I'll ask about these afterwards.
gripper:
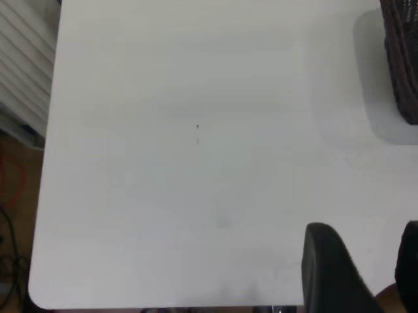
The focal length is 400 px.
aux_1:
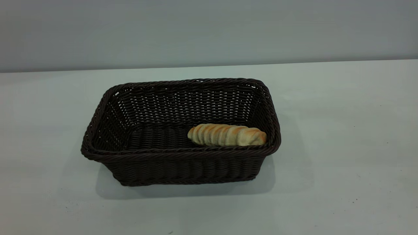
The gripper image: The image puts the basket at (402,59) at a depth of 440 millimetres.
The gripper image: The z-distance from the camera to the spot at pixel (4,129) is 1286 millimetres.
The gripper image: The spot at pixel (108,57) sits 596 millimetres from the camera.
